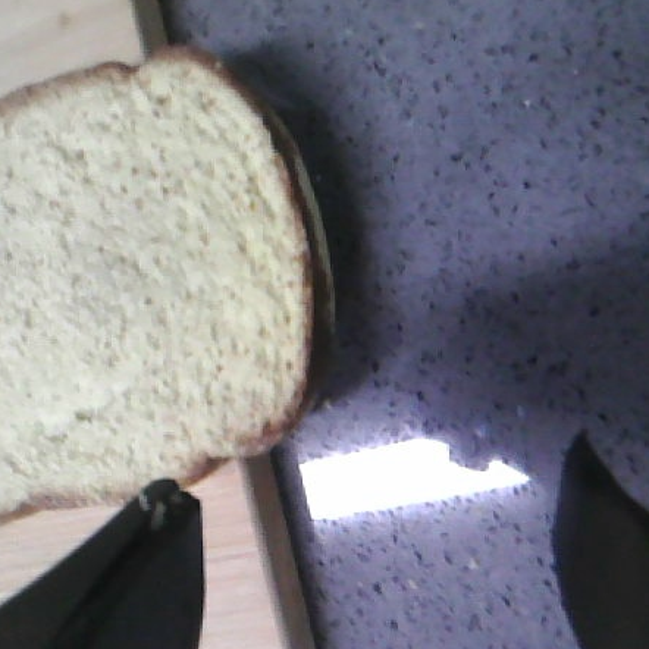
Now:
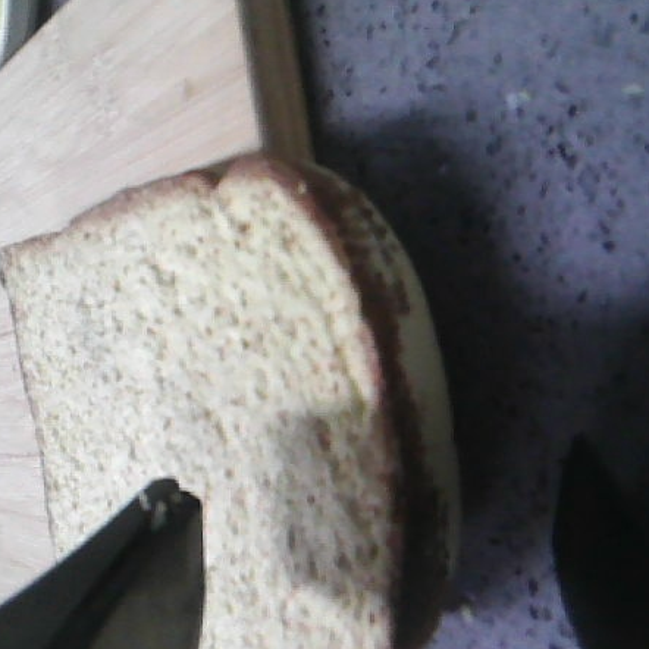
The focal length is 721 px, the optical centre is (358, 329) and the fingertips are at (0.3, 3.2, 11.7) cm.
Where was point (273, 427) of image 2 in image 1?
[194, 250]
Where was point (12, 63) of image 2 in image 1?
out of view
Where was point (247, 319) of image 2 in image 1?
[167, 170]
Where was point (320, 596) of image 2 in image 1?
[243, 367]
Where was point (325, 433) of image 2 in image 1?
[242, 242]
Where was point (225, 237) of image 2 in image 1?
[143, 110]
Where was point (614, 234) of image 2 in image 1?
[414, 115]
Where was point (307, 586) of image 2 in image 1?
[230, 364]
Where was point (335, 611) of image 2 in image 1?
[257, 373]
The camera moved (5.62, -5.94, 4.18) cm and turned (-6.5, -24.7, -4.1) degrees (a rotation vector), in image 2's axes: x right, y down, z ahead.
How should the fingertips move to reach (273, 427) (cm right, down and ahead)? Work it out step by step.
Match in image 1: (194, 250)
Lens distortion: small
Without the rotation = (194, 250) rotated by (6.5, 24.7, 4.1) degrees = (519, 164)
Parallax in y = 164 − 427 = -263 px
Pixels from centre = 164 − 329 = -165 px
Depth = (focal length × move down − pixels from centre × move ahead) ÷ parallax = (721 × (-5.94) − (-165) × 4.18) ÷ (-263) = (-4282.74 − (-689.7)) ÷ (-263) = -3593.04 ÷ (-263) = 13.7 cm
Right of the camera = (x − centre x) × depth ÷ focal length = (273 − 358) × 13.7 ÷ 721 = -1.6 cm
Down from the camera = (y − centre y) × depth ÷ focal length = (427 − 329) × 13.7 ÷ 721 = 1.9 cm
From the fingertips = (right, down, depth) − fingertips = (-1.6, 1.9, 13.7) − (0.3, 3.2, 11.7) = (-1.9, -1.3, 2.0) cm
Between the fingers? no
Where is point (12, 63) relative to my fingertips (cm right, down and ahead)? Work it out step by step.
Match in image 1: out of view, so can't triangulate
Depth by eye ≈ 23.6 cm
Right of the camera ≈ -11.2 cm
Down from the camera ≈ -8.6 cm
From the fingertips = (right, down, depth) − fingertips = (-11.2, -8.6, 23.6) − (0.3, 3.2, 11.7) = (-11.5, -11.8, 11.9) cm
Between the fingers? no
